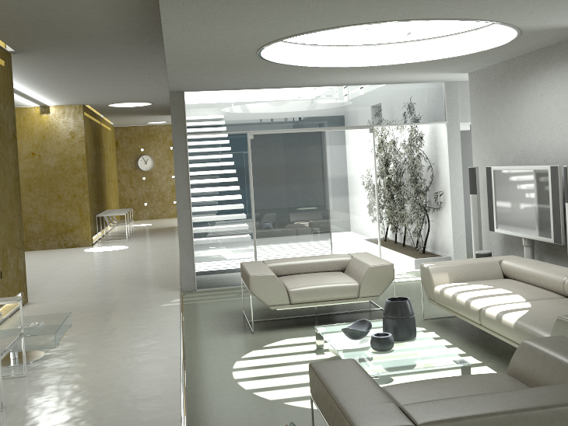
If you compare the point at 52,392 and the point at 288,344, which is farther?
the point at 288,344

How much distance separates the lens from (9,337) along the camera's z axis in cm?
561

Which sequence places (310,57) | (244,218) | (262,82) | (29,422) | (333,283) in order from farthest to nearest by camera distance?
(244,218) > (262,82) > (310,57) > (333,283) > (29,422)

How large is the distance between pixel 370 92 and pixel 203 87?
2.38m

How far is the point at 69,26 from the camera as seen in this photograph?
25.1ft

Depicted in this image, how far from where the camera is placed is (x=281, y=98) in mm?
9470

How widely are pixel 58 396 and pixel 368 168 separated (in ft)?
18.4

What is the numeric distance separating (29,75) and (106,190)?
29.7 feet

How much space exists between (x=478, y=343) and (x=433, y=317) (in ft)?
3.56

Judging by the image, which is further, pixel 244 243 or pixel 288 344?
pixel 244 243

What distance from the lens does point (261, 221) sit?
9486 mm

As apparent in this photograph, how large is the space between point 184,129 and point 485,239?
4229mm

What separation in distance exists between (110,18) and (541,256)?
5.32 m

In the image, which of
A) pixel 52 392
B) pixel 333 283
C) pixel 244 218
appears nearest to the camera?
pixel 52 392

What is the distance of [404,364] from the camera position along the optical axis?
4.81 m

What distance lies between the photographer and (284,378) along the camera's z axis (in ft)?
17.5

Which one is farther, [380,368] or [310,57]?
[310,57]

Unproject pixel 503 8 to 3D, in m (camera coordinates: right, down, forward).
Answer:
(1.63, -1.53, 5.04)

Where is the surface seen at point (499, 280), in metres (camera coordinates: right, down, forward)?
(2.03, 0.63, 6.50)

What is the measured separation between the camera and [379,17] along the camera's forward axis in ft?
16.9

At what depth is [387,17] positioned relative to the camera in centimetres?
516

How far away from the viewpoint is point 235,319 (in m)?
7.51

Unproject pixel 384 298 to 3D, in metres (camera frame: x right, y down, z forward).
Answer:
(1.18, 1.00, 8.12)
